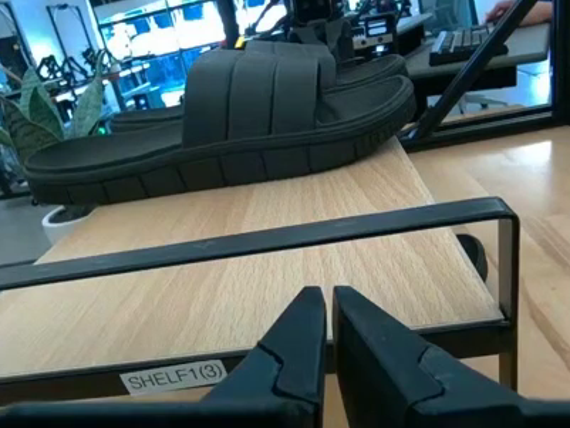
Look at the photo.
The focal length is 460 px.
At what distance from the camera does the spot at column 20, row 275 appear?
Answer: Its depth is about 13.9 cm.
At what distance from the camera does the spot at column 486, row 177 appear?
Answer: Its depth is about 59.6 cm.
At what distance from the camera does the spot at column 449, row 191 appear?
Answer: Its depth is about 58.2 cm.
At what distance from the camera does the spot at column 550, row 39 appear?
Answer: Its depth is about 68.2 cm.
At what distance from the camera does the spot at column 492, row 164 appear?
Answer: Its depth is about 63.3 cm.
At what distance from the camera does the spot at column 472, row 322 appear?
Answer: Its depth is about 12.6 cm.
